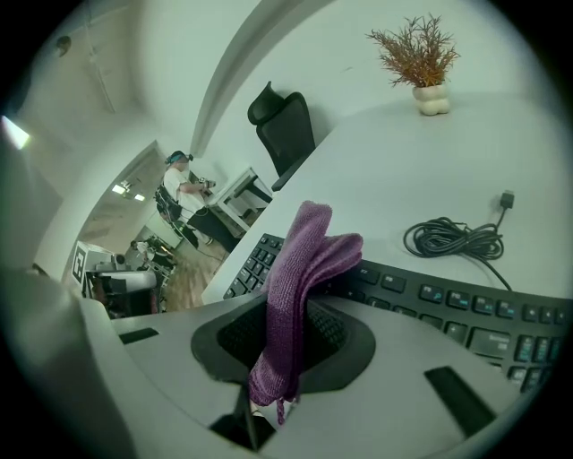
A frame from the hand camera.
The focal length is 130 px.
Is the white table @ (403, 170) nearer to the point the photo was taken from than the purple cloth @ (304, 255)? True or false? False.
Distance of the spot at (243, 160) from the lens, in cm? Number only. 145.5
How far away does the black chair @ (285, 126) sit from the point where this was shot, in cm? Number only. 73.6
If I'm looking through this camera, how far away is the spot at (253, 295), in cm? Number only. 9.3
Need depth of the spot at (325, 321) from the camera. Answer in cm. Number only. 7.0
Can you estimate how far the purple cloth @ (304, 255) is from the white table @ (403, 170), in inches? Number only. 8.0
